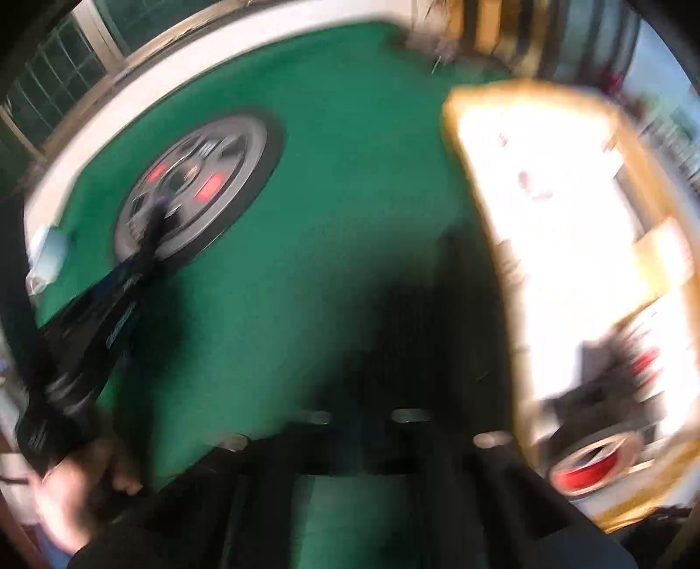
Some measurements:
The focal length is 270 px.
> Which of point 198,103 and point 227,413 is at the greater distance from the camera?
point 198,103
> Distance of point 422,92 from the lens?
8.5 inches
> Need to know the nearer one: point 412,153 or point 204,376.
point 204,376
> quick q: point 160,269 under 3 inches from the cam? Answer yes or no.
no
